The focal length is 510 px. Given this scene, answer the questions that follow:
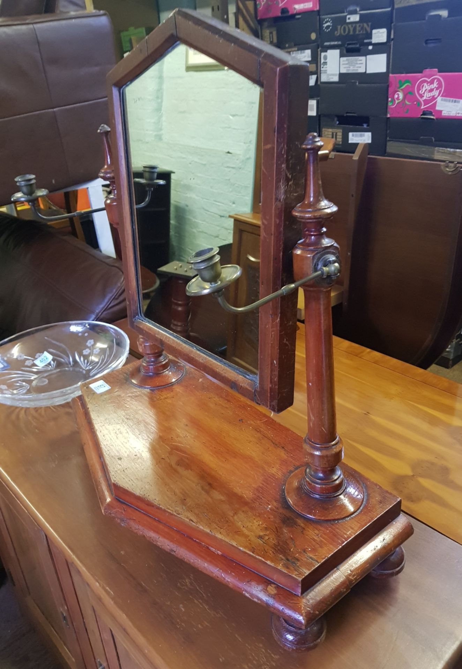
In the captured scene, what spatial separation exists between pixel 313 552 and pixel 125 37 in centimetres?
249

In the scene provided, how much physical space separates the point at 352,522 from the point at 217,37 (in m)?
0.45

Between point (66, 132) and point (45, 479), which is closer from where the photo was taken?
point (45, 479)

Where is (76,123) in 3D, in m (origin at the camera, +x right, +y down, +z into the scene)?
(-0.41, -0.56, 1.36)

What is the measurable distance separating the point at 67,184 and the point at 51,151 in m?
0.10

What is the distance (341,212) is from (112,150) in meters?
0.92

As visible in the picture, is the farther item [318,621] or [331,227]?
[331,227]

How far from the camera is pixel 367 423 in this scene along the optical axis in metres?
0.79

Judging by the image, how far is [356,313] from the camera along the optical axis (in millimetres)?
1481

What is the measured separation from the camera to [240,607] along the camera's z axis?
515mm

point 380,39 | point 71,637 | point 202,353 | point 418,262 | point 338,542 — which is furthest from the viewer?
point 380,39

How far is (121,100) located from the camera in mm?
586

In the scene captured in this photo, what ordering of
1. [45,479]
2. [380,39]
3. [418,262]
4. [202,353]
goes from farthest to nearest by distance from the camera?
[380,39] > [418,262] > [45,479] > [202,353]

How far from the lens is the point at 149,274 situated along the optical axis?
2.22 feet

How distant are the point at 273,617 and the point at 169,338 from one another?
33 cm

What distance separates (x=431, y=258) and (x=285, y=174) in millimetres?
972

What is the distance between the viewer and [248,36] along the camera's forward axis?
419 mm

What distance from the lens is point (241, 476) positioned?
558 millimetres

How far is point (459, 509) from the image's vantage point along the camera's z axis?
0.63m

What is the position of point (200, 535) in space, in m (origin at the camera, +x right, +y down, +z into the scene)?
(-0.03, 0.20, 0.51)

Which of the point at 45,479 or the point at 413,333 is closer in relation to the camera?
the point at 45,479

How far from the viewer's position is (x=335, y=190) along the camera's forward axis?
55.5 inches

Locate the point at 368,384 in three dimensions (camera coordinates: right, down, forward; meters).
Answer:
(0.24, 0.09, 0.89)
